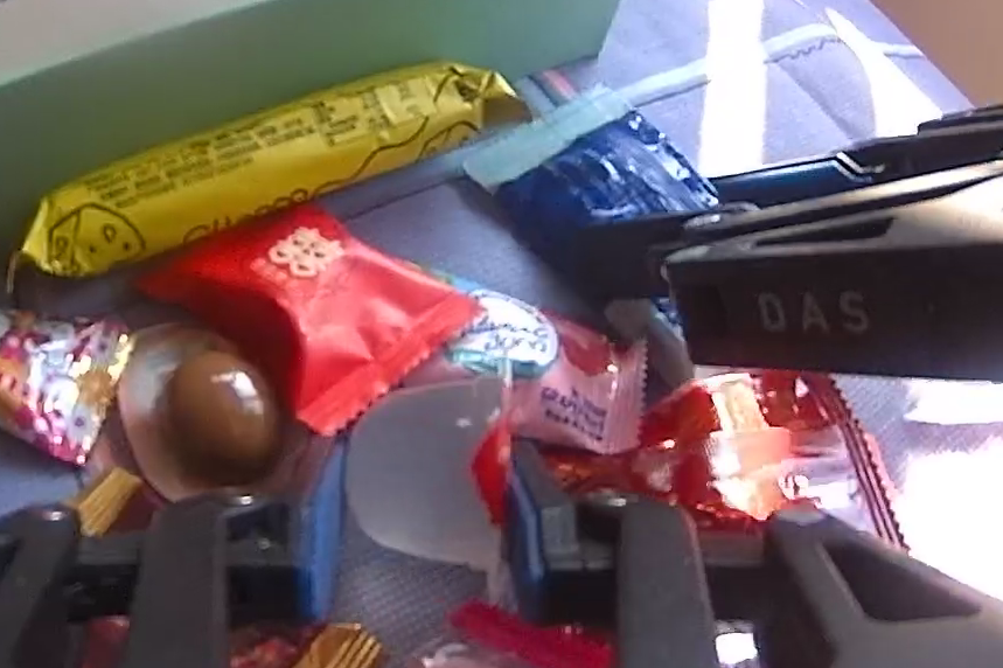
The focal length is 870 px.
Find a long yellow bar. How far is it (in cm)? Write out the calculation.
Position in the image: (279, 166)
Edge pixels: (243, 117), (276, 209)
Size in the image = √((276 − 243)² + (209 − 117)²) = 98 px
True size ≈ 2.3 cm
Depth = focal length × true size ÷ size in the image = 870 × 2.3 ÷ 98 = 20.4 cm
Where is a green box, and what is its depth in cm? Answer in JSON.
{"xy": [221, 61], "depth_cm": 19.1}
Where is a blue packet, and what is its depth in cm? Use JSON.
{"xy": [593, 189], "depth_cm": 22.4}
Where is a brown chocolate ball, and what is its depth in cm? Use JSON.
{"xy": [221, 410], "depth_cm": 17.6}
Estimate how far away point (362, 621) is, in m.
0.167
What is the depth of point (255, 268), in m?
0.190
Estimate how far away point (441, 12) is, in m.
0.220
